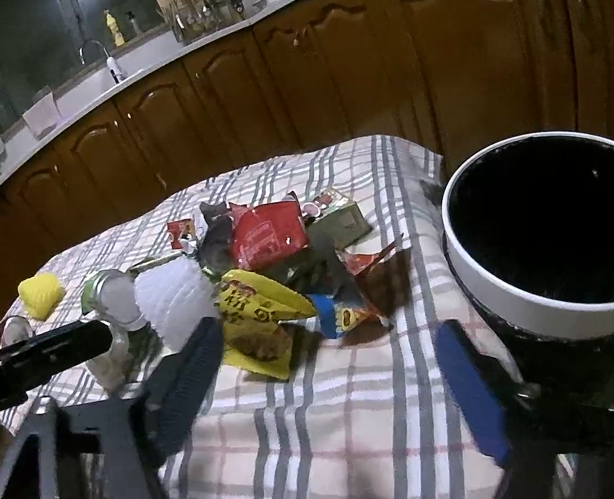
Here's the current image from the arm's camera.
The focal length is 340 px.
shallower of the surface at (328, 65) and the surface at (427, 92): the surface at (427, 92)
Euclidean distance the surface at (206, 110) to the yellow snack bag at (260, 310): 145.8 cm
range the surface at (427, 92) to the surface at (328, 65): 43.7 cm
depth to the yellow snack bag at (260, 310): 18.9 cm
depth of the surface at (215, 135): 147.9 cm
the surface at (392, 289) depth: 22.4 cm
